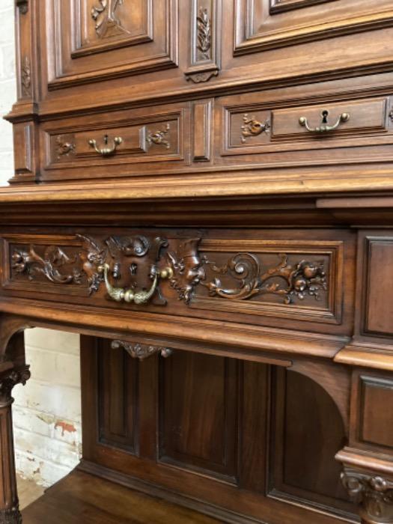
Q1. the camera and the carved floral ornament at 175,271 more than 200cm apart? Answer in JSON.
A1. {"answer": false}

Q2. quick q: the drawer with brass handle at 116,142 under 60cm from the cam? Answer in JSON.
A2. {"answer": false}

Q3. Please verify whether the lens is less than 300cm from the lower cabinet panel at 216,433. Answer in JSON.
A3. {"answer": true}

Q4. Let me check the distance from the drawer with brass handle at 116,142 to the lower cabinet panel at 216,433. Report lengths in cm. A rough figure will do. Answer in JSON.
A4. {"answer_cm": 84}

Q5. What's the depth to the carved rosette at 141,349, in cm? A rough figure will do. Answer in JSON.
A5. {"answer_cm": 118}

Q6. Estimate how far from the lens the brass pull ring at 130,292 is. Report lengths in cm. A rough figure will do. Answer in JSON.
A6. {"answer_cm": 115}

